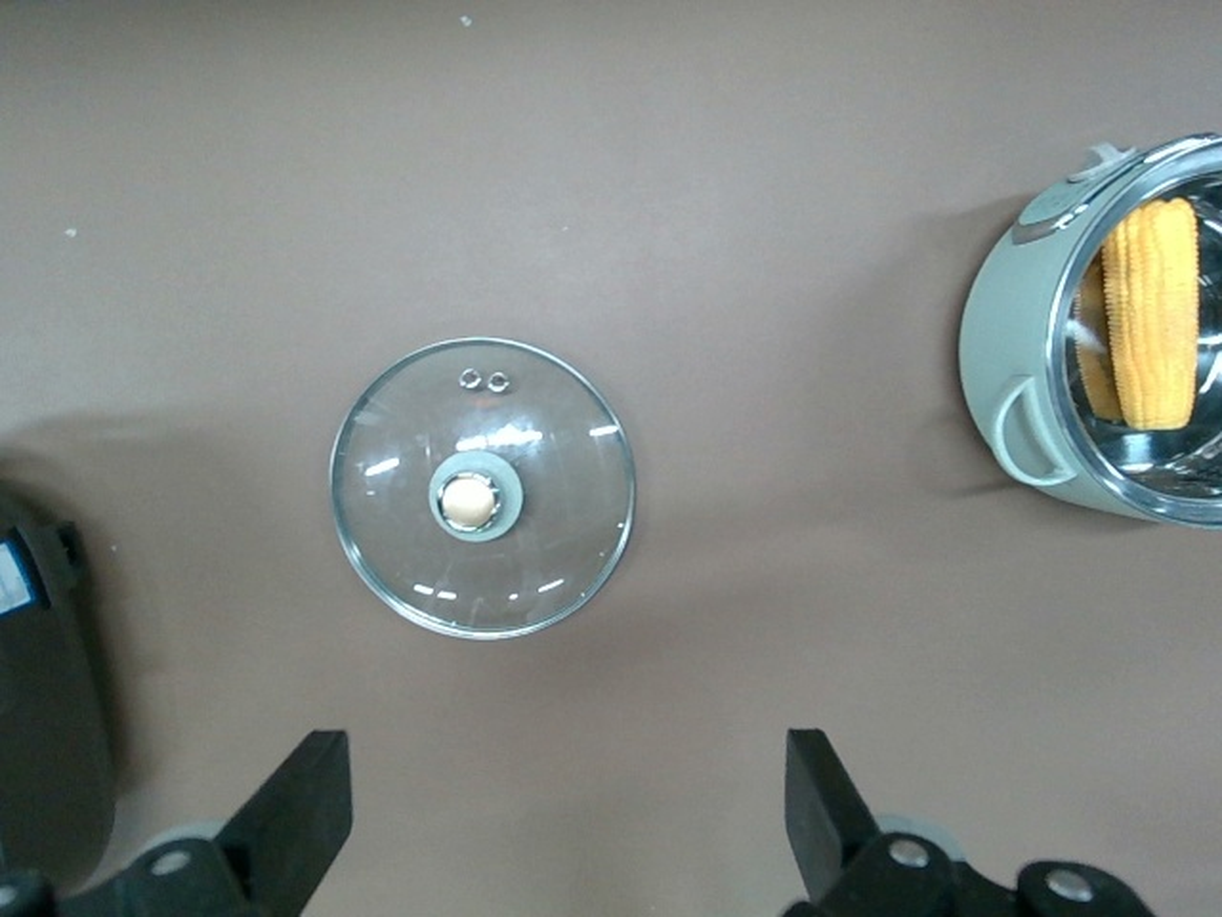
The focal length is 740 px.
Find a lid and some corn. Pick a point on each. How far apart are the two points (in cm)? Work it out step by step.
Lid: pixel (485, 482), depth: about 54.5 cm
Corn: pixel (1152, 297), depth: about 49.0 cm
Gap in the image plane: about 47.1 cm
Depth gap = 54.5 - 49.0 = 5.5 cm
Distance = sqrt(gap in the image plane^2 + depth gap^2) = sqrt(47.1^2 + 5.5^2) = 47.4 cm
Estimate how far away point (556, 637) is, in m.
0.602
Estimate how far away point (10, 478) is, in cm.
58.0
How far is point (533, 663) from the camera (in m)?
0.605
